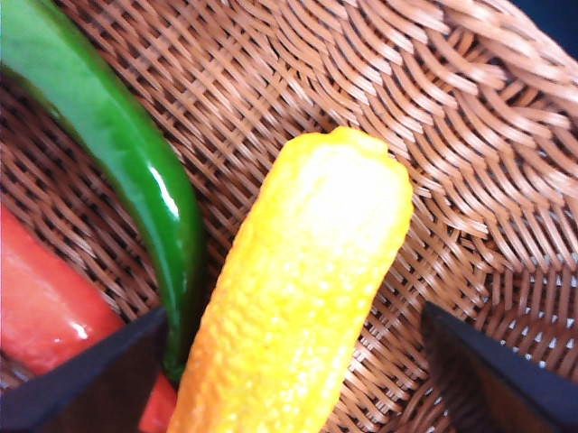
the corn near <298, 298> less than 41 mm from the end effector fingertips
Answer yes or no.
yes
